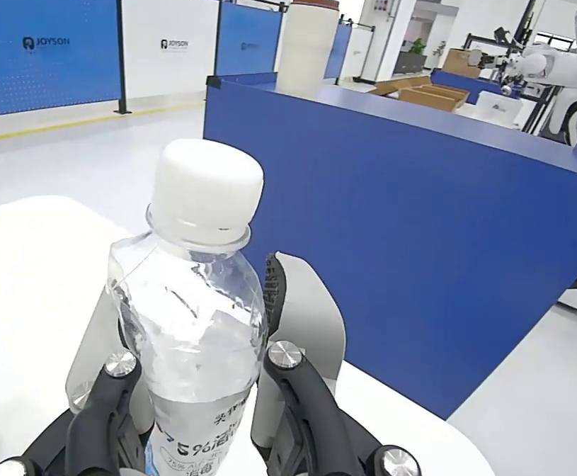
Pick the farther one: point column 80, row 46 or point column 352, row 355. Farther: point column 80, row 46
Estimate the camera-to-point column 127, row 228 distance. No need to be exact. Estimated at 5 feet.
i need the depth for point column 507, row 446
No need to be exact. It's roughly 3 feet from the lens.
